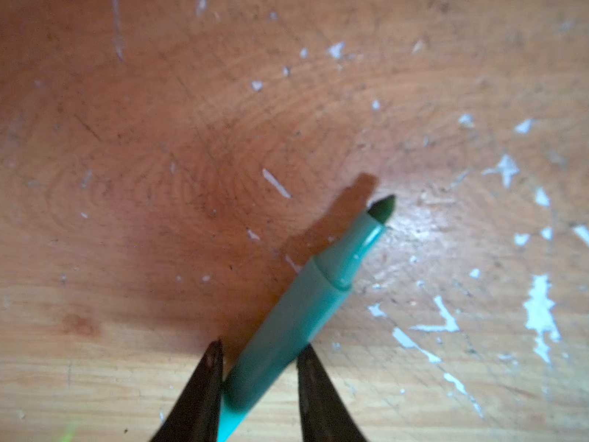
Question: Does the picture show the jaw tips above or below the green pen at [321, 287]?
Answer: In the picture, the jaw tips are below the green pen at [321, 287].

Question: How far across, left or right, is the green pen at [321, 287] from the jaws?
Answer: About 0.021 m to the right.

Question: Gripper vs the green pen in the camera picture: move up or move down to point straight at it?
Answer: In the picture, up.

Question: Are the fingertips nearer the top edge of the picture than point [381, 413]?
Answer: Yes.

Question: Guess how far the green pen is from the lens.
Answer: The camera is 0.078 m from the green pen.

